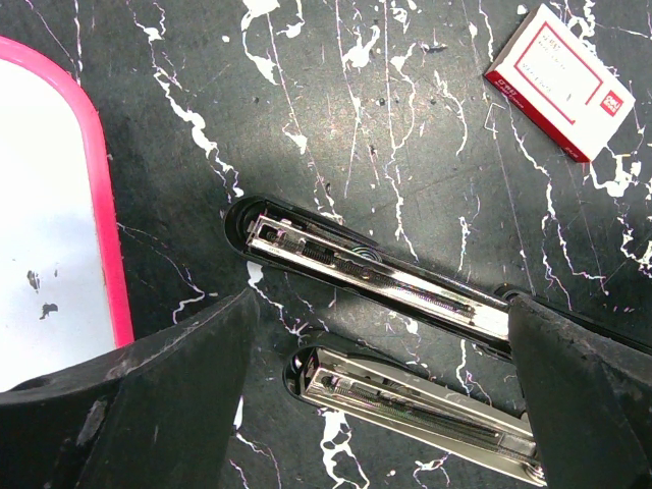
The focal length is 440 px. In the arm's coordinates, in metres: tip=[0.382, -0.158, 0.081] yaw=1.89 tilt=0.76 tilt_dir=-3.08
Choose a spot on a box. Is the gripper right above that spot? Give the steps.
Box: at (551, 76)
Where the gripper would land: (356, 275)
Gap right in the picture ≈ 0.095 m
Gap up in the picture ≈ 0.090 m
Picture right, in the arm's axes = (cos(yaw), sin(yaw)) = (cos(1.89), sin(1.89)) = (-0.314, 0.949)
Picture up, in the arm's axes = (-sin(yaw), cos(yaw)) = (-0.949, -0.314)
Move = gap right · picture right + gap up · picture up = 0.095 · (-0.314, 0.949) + 0.090 · (-0.949, -0.314) = (-0.115, 0.062) m
New position = tip + move = (0.382, -0.158) + (-0.115, 0.062) = (0.267, -0.096) m
Length of the move = √((-0.115)² + 0.062²) = 0.131 m
Lined up (within 0.02 m)? 0.131 ≥ 0.02, so no
